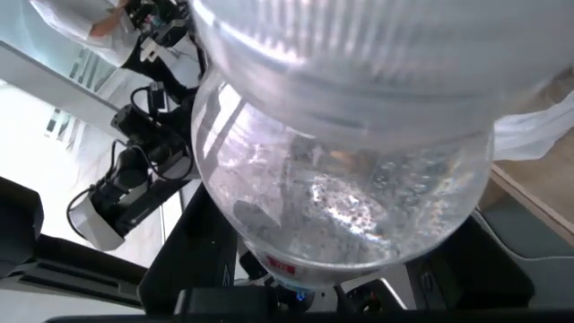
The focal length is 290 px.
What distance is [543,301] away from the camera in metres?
0.804
